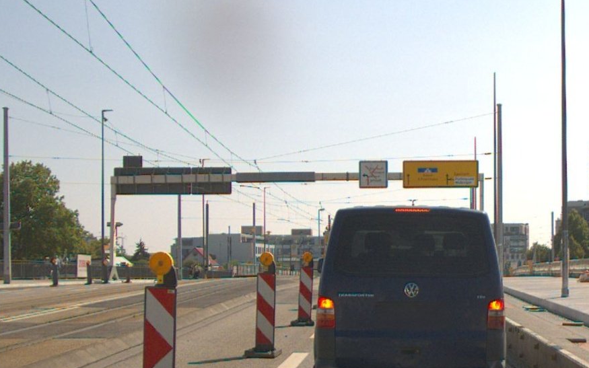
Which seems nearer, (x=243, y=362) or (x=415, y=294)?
(x=415, y=294)

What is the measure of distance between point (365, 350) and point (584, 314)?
1727 cm

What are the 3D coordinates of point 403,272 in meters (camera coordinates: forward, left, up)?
(9.88, -0.99, -0.77)

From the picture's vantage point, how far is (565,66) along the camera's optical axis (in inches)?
1369

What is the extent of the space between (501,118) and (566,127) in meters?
27.7

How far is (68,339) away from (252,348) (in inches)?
110

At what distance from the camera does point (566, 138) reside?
3456 centimetres

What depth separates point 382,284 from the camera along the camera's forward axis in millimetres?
9894

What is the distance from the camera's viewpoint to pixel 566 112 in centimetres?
3466

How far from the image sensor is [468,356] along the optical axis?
9796 millimetres

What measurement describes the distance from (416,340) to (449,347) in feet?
1.04

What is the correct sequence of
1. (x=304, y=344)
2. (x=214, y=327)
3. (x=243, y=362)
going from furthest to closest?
(x=214, y=327), (x=304, y=344), (x=243, y=362)

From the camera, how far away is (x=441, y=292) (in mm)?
9854

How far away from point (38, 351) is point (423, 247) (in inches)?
281

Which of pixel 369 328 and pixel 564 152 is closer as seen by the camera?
pixel 369 328

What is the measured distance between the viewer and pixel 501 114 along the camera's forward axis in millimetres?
62258

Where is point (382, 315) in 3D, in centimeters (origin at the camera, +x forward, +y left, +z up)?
(986, -79, -114)

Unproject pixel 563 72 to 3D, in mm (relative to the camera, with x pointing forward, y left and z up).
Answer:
(34861, -8726, 3456)

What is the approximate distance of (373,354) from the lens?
9.85 m

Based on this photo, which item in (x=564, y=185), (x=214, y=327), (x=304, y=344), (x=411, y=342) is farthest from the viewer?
(x=564, y=185)

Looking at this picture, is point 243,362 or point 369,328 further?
point 243,362

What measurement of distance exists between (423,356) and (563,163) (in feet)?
84.9

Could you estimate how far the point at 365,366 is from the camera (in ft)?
32.3
